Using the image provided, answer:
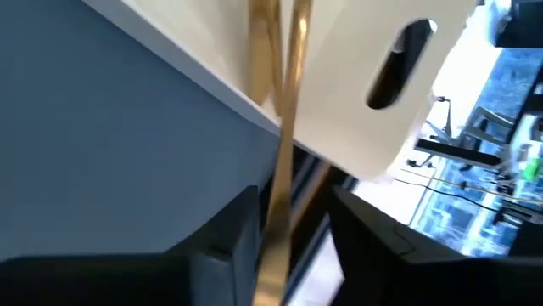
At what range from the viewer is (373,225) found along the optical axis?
0.241 feet

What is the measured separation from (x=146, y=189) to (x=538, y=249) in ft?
2.23

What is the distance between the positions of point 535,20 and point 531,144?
182.7cm

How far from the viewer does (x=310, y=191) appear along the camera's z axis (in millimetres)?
216

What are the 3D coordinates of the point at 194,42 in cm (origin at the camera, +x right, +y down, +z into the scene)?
(-3.9, -5.7, 14.3)

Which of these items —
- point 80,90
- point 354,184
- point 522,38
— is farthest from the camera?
point 522,38

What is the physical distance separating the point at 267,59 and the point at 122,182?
0.10 m

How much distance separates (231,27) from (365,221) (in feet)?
0.41

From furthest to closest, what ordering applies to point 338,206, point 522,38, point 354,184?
1. point 522,38
2. point 354,184
3. point 338,206

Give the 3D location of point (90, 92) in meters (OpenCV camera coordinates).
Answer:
(-0.080, -0.027, 0.122)

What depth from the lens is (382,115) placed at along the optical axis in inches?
6.02

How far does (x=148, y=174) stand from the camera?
0.15m

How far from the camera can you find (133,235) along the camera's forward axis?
0.15 m

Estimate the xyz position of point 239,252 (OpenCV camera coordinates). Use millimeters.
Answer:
(-7, 22, 61)

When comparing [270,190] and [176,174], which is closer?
[176,174]

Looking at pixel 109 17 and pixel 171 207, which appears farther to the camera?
pixel 171 207

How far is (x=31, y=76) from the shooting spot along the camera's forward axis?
0.358 feet

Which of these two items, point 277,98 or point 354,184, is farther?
point 354,184

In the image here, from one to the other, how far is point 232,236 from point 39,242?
11.5cm

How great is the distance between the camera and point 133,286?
0.04m

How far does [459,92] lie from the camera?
2.29 metres

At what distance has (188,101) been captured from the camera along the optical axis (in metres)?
0.15

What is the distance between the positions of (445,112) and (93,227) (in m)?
2.70
